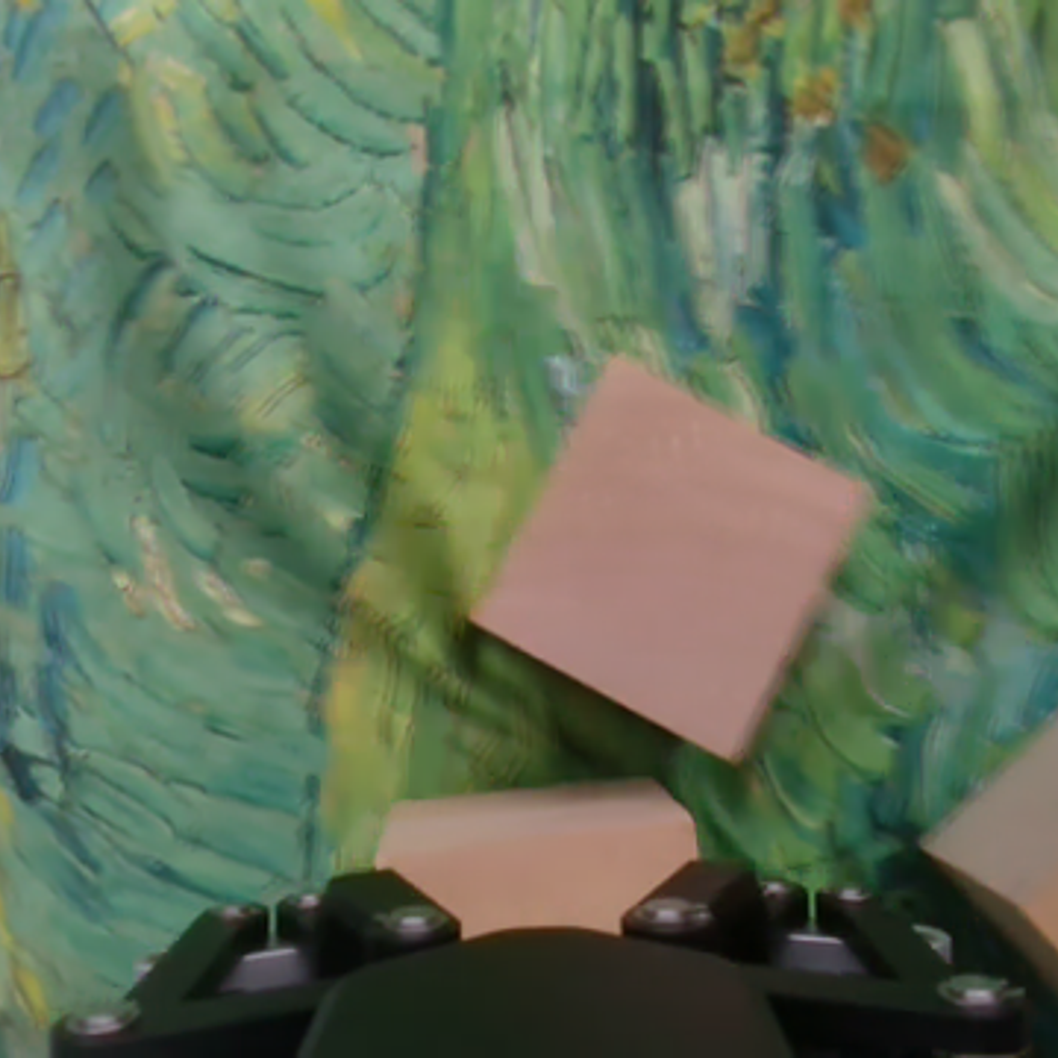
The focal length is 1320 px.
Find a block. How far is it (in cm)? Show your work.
Position in the image: (656, 592)
Edge pixels: (603, 696), (745, 425)
Apparent size = sqrt((745 - 603)^2 + (696 - 425)^2) = 306 px
Physical size: about 5.9 cm
Distance from the camera = focal length * physical size / apparent size = 1320 * 5.9 / 306 = 25.5 cm
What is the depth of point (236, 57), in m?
0.308
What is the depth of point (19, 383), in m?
0.303
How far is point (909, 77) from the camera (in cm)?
32.1
